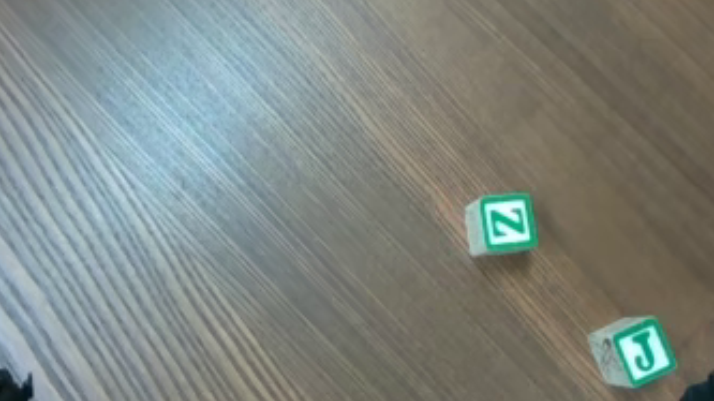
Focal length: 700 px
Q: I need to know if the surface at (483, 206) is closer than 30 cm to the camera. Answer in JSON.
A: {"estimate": false}
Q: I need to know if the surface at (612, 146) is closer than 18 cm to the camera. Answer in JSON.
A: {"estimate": false}
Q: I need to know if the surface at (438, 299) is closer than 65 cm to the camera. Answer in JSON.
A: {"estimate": true}
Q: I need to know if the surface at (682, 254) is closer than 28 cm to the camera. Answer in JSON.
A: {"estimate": false}
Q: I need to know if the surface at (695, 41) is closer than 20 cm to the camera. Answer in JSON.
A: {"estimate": false}
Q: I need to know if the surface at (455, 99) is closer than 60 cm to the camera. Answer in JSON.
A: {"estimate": true}
